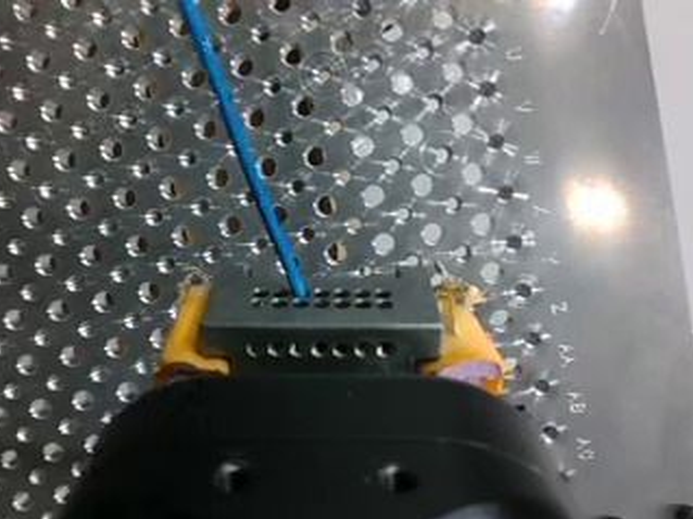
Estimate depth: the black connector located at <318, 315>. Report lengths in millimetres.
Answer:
113 millimetres
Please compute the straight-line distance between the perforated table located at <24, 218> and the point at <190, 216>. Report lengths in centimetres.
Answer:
7.1 centimetres
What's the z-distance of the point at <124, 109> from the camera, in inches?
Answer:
10.6 inches
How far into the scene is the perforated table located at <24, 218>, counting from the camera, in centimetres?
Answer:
27.7 centimetres
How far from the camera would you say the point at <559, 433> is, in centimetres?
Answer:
28.4 centimetres
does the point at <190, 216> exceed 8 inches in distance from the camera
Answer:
yes
